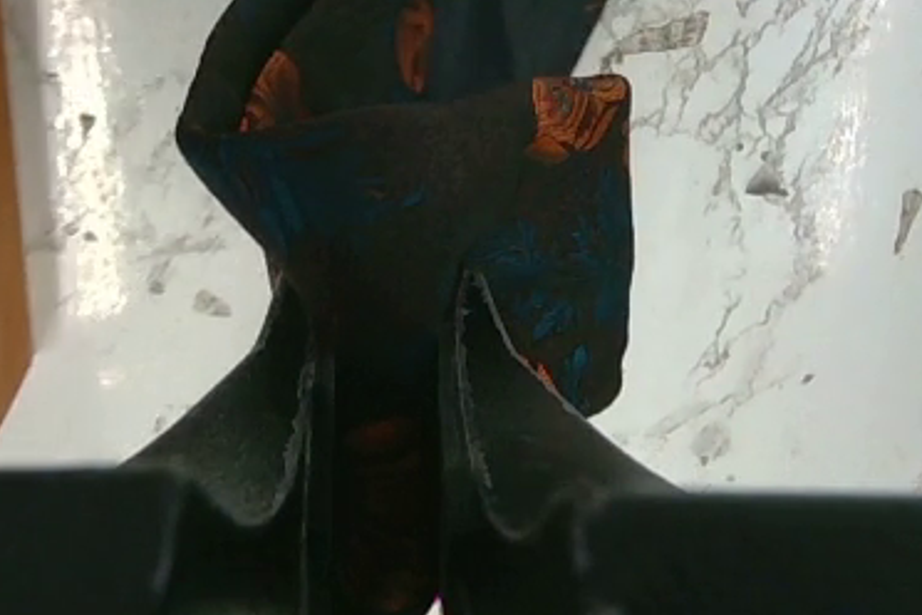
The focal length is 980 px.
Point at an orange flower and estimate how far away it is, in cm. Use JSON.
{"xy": [578, 110], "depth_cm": 16.1}
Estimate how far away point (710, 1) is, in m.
0.270
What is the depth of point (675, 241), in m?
0.290
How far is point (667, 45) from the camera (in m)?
0.272
